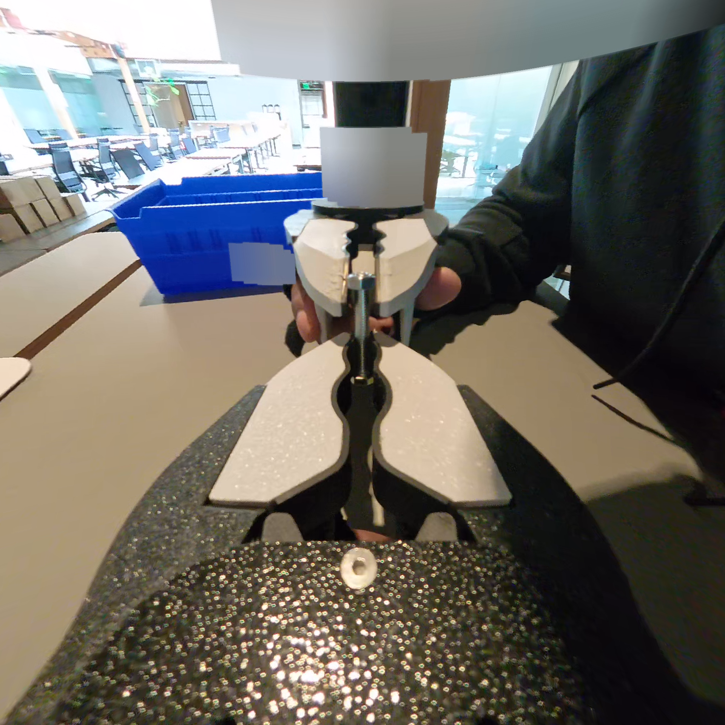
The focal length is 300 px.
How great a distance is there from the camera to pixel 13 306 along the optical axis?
0.364 m

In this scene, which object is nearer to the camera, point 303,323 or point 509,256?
point 303,323

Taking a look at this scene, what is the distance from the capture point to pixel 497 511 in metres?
0.063

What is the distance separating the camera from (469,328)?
0.331 meters

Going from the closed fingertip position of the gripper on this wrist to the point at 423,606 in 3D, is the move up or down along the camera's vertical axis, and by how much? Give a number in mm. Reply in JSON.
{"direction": "down", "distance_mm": 46}

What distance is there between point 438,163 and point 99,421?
1.800 meters

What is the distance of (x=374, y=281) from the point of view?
0.109 meters

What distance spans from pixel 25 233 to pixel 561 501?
291.7 centimetres

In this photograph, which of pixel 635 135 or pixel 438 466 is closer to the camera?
pixel 438 466

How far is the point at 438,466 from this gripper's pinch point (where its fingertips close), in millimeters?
82

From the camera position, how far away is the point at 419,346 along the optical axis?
0.306m

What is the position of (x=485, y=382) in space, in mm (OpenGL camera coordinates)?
(106, -17, -263)

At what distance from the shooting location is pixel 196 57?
15.876 feet

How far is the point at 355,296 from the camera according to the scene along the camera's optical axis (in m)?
0.113

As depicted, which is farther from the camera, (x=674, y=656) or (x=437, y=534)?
(x=674, y=656)

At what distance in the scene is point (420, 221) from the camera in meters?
0.168

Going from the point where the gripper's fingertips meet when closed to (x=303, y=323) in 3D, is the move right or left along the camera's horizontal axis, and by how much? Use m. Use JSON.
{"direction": "left", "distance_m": 0.037}

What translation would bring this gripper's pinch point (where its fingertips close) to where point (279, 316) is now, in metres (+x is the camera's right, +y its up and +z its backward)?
(-0.094, 0.043, -0.204)

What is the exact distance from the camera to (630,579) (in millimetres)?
152

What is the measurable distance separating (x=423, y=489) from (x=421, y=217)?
0.162 m

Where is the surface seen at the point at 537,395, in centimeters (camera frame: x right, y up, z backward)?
(14.4, -2.7, -25.1)

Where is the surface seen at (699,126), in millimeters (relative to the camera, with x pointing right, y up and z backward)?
(211, 148, -191)

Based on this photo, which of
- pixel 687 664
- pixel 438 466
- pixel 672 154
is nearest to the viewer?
pixel 438 466

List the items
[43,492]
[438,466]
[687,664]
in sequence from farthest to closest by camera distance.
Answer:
[43,492]
[687,664]
[438,466]

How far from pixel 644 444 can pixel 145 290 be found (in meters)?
0.537

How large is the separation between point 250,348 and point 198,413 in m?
0.086

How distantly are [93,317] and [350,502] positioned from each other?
363 mm
